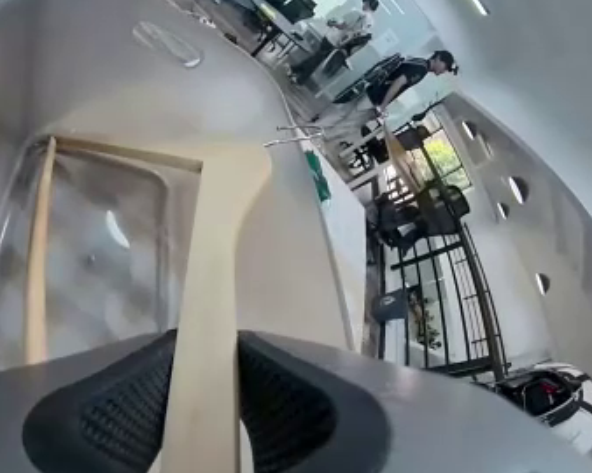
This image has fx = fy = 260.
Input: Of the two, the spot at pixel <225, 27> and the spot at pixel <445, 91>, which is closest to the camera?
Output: The spot at pixel <225, 27> is nearer.
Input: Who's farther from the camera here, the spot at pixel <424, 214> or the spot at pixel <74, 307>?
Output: The spot at pixel <424, 214>, I'd say.
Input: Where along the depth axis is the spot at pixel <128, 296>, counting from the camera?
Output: About 0.26 meters.
